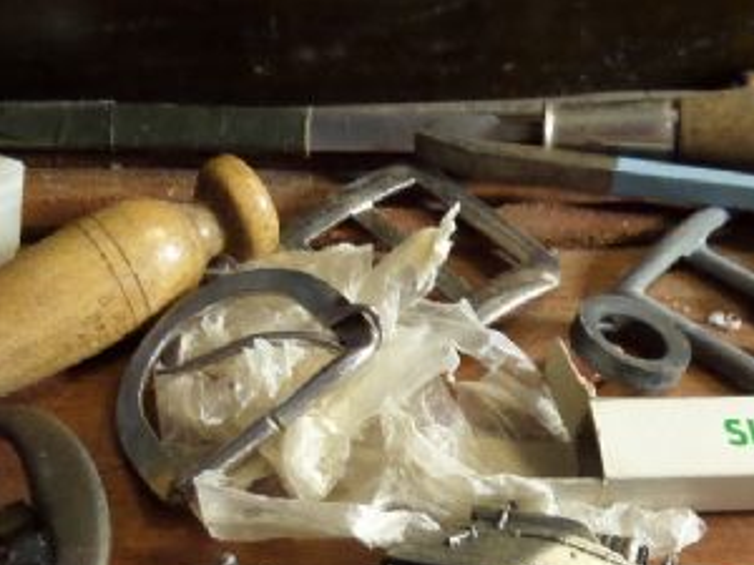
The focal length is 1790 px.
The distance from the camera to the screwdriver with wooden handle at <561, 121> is 37.5 cm.
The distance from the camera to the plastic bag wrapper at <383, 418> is 33.0 cm.
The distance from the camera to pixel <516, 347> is 34.5 cm.
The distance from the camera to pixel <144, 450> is 32.7 cm.
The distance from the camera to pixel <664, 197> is 36.8 cm.
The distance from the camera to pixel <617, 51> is 39.2 cm.
